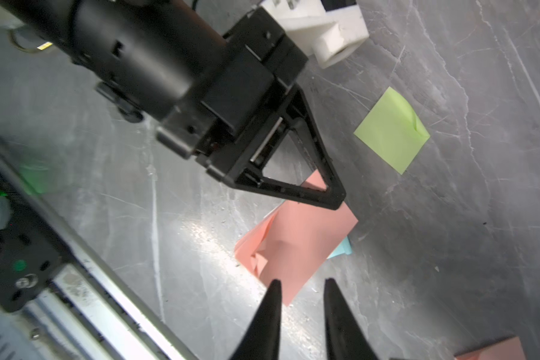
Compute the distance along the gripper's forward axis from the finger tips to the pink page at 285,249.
3.6 cm

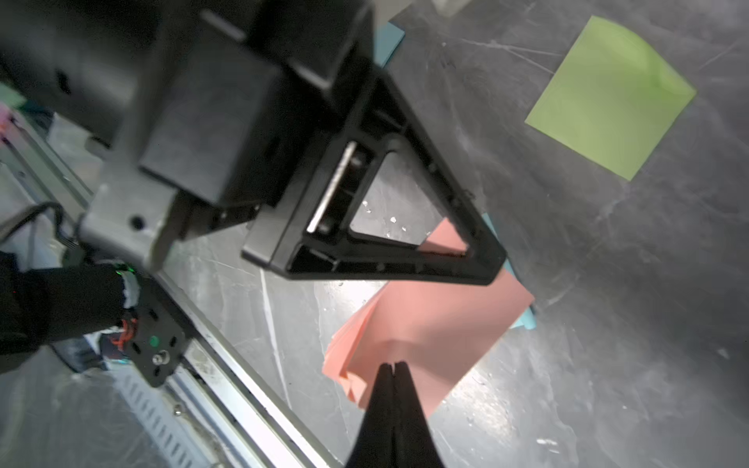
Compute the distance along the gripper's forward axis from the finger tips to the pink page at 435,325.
1.6 cm

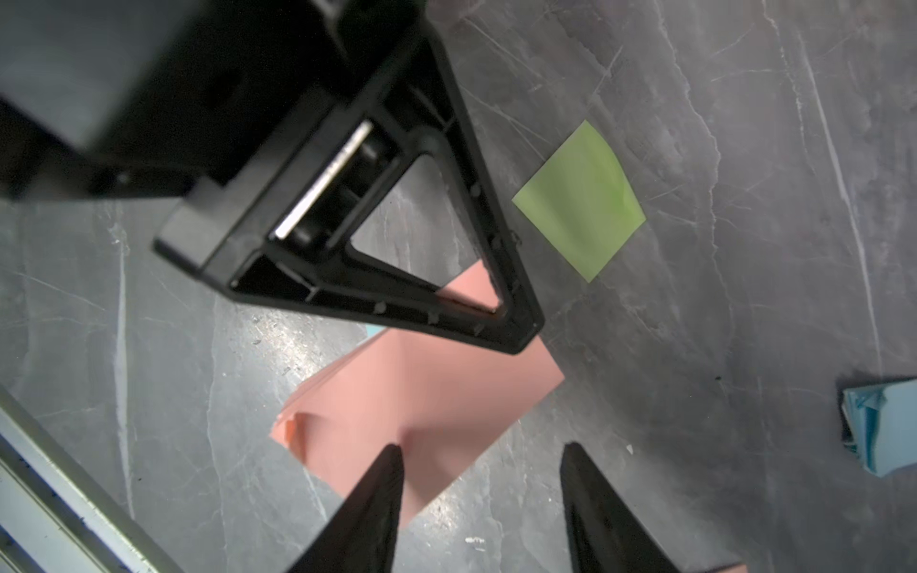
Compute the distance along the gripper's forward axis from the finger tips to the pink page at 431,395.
1.2 cm

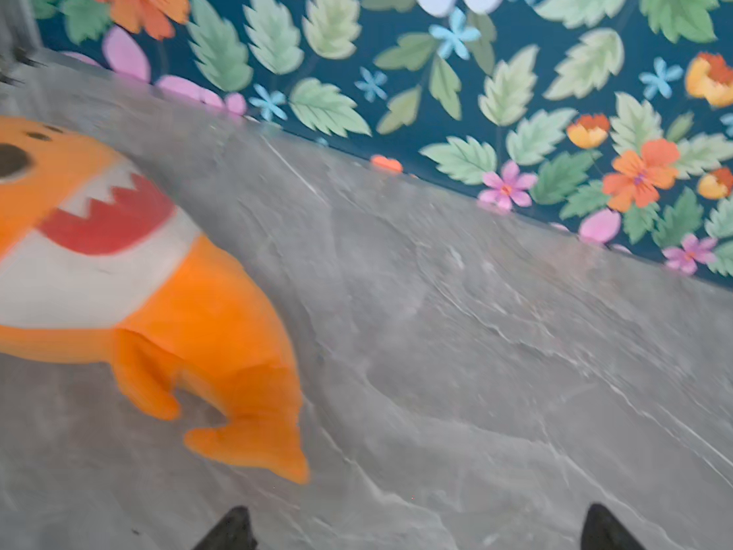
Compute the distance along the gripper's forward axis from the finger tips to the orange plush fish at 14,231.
10.8 cm

